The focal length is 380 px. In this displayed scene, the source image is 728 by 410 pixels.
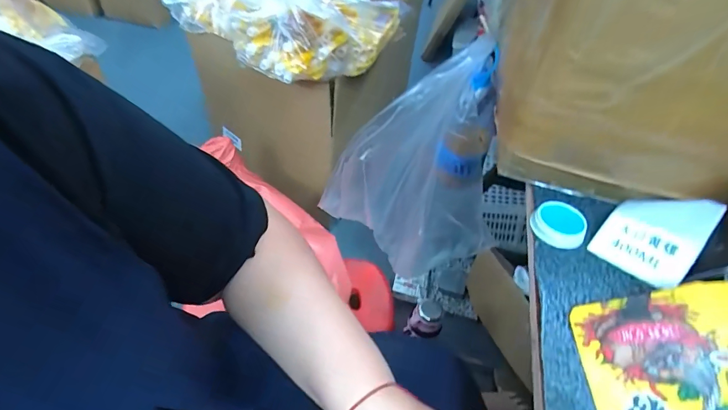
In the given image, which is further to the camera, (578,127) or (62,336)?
(578,127)

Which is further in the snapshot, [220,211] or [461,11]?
[461,11]

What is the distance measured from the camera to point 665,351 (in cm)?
34.2

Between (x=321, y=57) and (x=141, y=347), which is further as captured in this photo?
(x=321, y=57)

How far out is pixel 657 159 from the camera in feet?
1.447

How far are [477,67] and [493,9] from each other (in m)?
0.101

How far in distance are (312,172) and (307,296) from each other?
989 millimetres

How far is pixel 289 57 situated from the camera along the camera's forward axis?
852 millimetres

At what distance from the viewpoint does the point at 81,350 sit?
0.638 feet

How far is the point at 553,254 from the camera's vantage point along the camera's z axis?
1.493 ft

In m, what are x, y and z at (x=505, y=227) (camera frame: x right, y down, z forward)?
(0.444, 0.072, 1.198)

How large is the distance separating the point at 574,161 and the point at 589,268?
141 mm

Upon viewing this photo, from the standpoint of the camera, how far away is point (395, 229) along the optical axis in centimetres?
101.5

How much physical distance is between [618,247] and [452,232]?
39.6 cm

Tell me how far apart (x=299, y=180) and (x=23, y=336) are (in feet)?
3.847

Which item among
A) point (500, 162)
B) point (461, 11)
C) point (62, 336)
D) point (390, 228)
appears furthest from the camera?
point (461, 11)

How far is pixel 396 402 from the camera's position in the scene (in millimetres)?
246

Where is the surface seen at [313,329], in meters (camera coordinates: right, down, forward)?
(-0.038, 0.095, 0.290)

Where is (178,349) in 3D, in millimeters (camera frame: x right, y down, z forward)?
(-126, 98, 260)

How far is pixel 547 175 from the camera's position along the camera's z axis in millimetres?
513

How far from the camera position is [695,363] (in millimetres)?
332

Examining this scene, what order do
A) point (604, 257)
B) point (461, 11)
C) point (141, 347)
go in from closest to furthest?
1. point (141, 347)
2. point (604, 257)
3. point (461, 11)

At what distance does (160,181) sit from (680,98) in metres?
0.490
